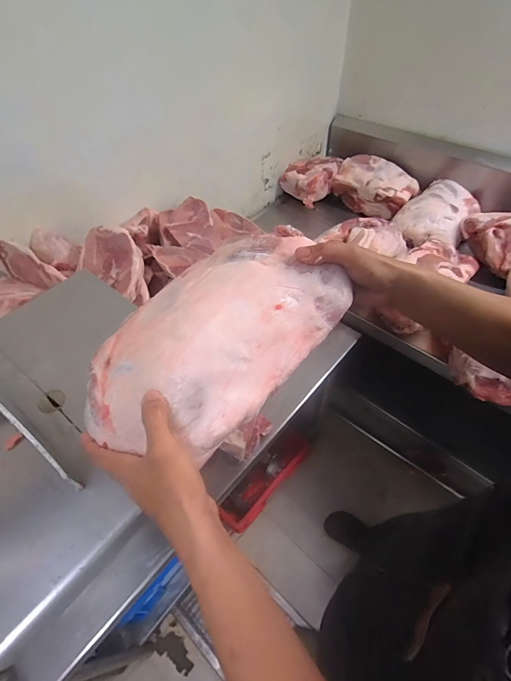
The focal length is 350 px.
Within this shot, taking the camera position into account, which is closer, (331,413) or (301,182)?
(301,182)

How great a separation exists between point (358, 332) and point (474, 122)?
1.074 m

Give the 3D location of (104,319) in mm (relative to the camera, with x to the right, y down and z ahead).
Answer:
(-264, -36, 604)

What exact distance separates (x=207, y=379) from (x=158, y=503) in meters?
0.112

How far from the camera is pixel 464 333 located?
0.413 meters

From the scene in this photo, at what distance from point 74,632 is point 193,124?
1.297 metres

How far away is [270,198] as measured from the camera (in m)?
1.424

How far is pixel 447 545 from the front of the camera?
34.6 centimetres

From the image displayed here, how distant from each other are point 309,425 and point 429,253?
2.839ft

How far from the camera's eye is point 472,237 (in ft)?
3.464

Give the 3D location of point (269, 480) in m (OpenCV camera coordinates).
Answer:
(0.057, 0.568, 1.398)

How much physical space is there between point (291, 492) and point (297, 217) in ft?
3.837

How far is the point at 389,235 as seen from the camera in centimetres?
101.7

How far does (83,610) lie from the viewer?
0.633 meters

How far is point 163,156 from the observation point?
3.761 ft

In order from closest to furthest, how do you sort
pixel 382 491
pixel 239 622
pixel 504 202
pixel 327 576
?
1. pixel 239 622
2. pixel 504 202
3. pixel 327 576
4. pixel 382 491

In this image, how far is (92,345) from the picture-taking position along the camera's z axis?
1.943 feet

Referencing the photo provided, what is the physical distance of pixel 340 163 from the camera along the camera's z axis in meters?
1.376

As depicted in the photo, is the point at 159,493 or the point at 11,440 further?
the point at 11,440

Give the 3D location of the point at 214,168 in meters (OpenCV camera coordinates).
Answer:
(-0.146, -0.610, 1.225)

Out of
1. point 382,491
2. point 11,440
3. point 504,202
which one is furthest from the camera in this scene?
point 382,491

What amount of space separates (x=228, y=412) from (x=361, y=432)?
143.5cm
